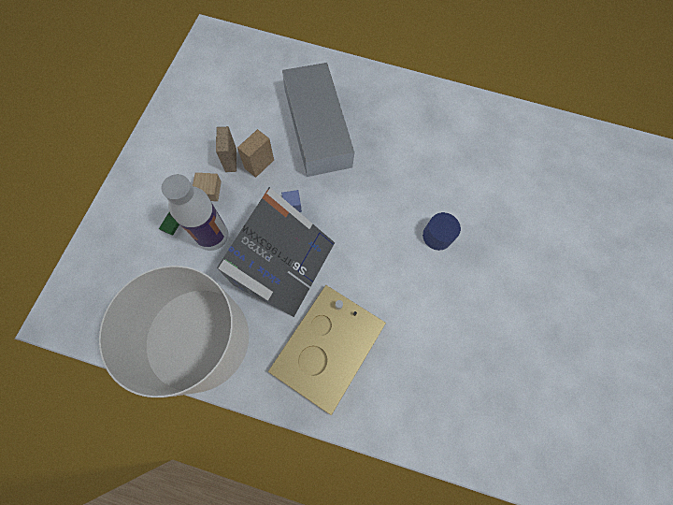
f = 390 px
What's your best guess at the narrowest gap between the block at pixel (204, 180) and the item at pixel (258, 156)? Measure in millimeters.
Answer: 39mm
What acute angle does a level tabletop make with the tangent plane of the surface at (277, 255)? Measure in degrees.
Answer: 40 degrees
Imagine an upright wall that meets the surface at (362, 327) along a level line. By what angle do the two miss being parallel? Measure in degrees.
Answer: 90 degrees
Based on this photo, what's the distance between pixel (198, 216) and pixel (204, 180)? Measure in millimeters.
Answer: 123mm
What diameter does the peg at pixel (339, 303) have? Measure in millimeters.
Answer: 10mm
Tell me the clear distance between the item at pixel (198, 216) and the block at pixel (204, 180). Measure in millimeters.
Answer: 29mm
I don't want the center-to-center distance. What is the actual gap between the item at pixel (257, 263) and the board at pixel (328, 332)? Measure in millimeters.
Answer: 13mm
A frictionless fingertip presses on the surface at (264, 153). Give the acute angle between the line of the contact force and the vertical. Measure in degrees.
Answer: 90 degrees
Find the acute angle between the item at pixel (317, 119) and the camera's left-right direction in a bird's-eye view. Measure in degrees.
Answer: 76 degrees
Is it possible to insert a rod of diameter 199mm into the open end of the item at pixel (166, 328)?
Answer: no
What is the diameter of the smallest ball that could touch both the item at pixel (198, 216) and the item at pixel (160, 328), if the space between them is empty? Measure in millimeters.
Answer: 54mm
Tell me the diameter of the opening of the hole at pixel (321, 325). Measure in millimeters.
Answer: 26mm
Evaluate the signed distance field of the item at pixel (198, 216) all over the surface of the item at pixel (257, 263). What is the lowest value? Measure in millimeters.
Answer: 40mm
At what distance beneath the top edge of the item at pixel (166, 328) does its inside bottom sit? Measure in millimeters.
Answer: 103mm
